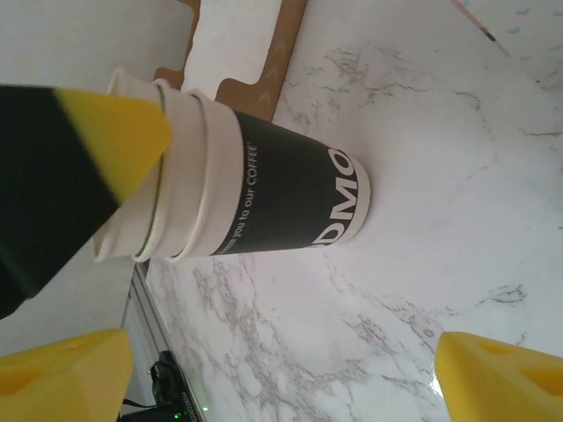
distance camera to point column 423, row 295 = 18.3 centimetres
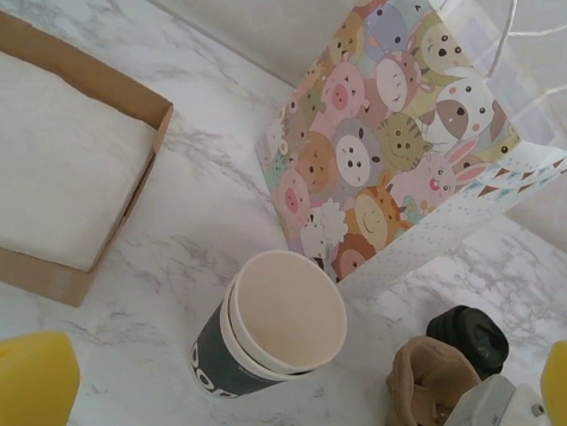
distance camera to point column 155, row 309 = 40.5 centimetres
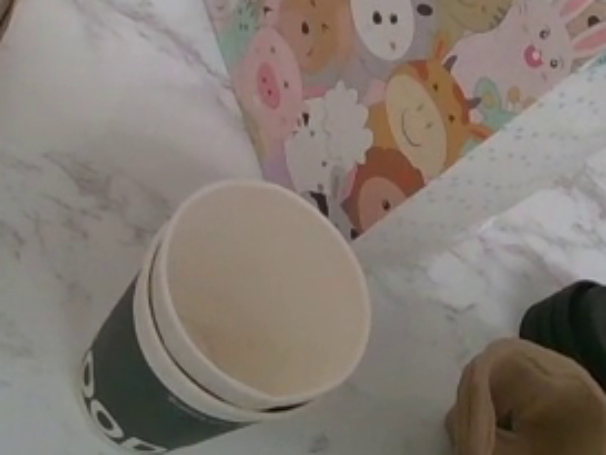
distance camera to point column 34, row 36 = 47.4 centimetres
